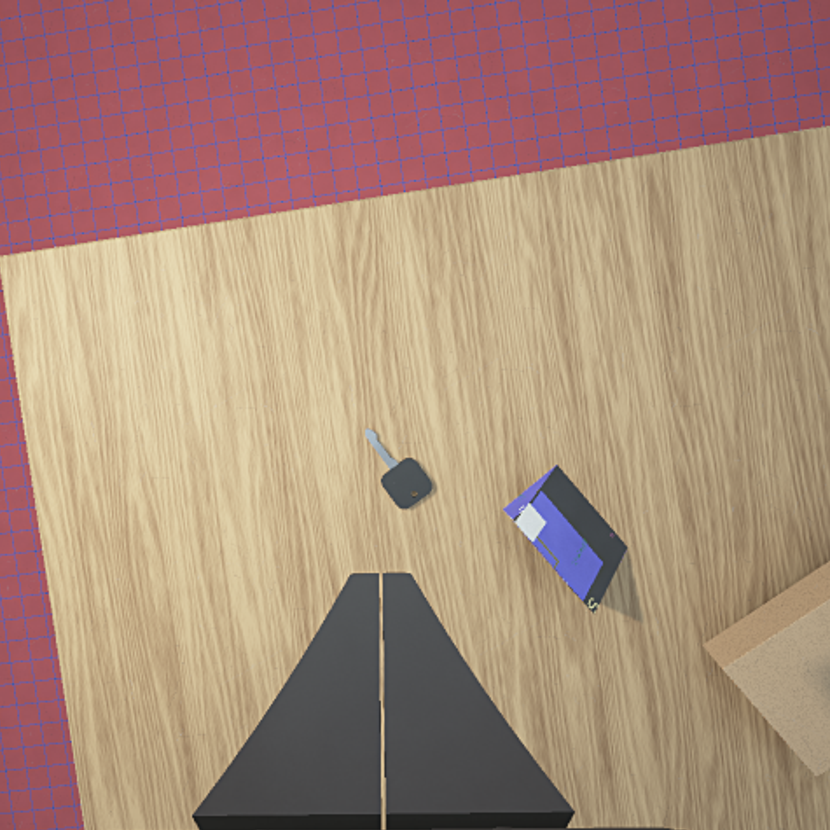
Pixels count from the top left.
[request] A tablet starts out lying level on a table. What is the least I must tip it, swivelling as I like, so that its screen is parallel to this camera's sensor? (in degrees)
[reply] 2
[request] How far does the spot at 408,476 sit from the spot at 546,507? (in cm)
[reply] 8.5
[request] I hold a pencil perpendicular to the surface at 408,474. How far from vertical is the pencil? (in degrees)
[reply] 0
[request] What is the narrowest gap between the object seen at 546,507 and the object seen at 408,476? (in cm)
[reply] 4.7
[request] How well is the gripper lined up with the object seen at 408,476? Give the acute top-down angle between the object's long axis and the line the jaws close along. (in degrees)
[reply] 54
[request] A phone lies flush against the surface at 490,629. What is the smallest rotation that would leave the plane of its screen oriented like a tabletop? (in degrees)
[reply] 0
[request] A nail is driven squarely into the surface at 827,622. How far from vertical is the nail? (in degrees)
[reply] 8
